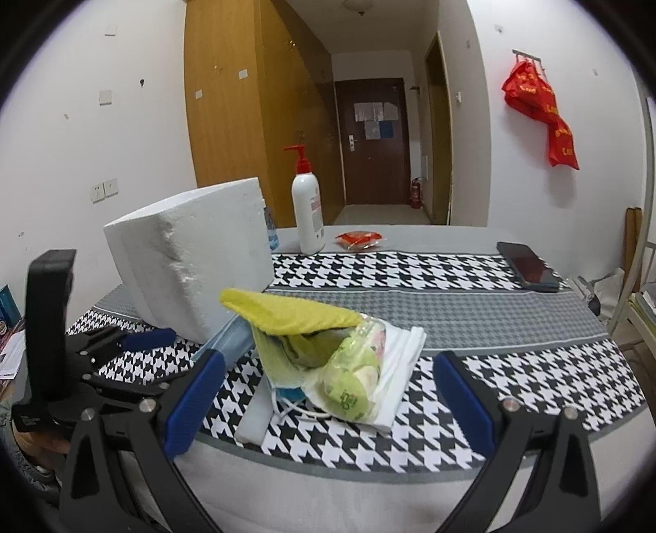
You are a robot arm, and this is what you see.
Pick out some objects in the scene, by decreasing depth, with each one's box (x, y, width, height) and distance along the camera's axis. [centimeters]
1. red fire extinguisher: [410, 178, 12, 31]; 345.3 cm
2. clear plastic bottle: [264, 207, 16, 44]; 51.3 cm
3. red snack packet: [336, 231, 49, 21]; 44.2 cm
4. white pump bottle: [285, 145, 40, 110]; 41.1 cm
5. black smartphone: [497, 242, 63, 51]; 29.4 cm
6. blue face mask: [192, 316, 63, 55]; 22.6 cm
7. white foam box: [104, 178, 169, 166]; 21.0 cm
8. blue face mask: [271, 386, 61, 38]; 17.9 cm
9. green plastic package: [317, 318, 68, 104]; 16.6 cm
10. yellow cloth: [220, 289, 143, 47]; 15.0 cm

